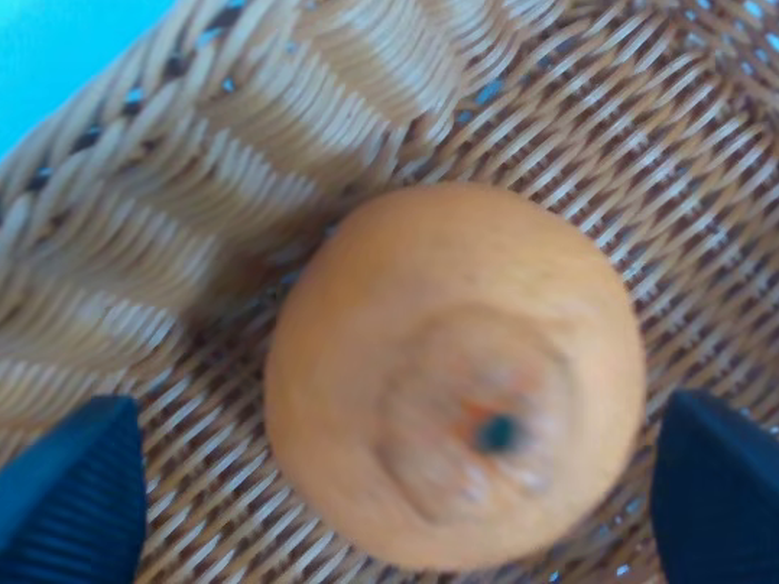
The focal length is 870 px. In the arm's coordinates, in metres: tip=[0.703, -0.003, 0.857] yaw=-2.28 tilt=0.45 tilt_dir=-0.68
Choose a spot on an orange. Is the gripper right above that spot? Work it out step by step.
Orange: at (457, 375)
Where the gripper would land: (397, 423)
Gap right in the picture ≈ 0.011 m
Gap up in the picture ≈ 0.009 m
Picture right, in the arm's axes = (cos(yaw), sin(yaw)) = (cos(-2.28), sin(-2.28)) = (-0.651, -0.759)
Picture up, in the arm's axes = (-sin(yaw), cos(yaw)) = (0.759, -0.651)
Move = gap right * picture right + gap up * picture up = 0.011 * (-0.651, -0.759) + 0.009 * (0.759, -0.651) = (0.000, -0.014) m
New position = tip + move = (0.703, -0.003) + (0.000, -0.014) = (0.703, -0.017) m
Distance to move = sqrt(0.000^2 + (-0.014)^2) = 0.014 m
Lined up (within 0.02 m)? 0.014 < 0.02, so yes
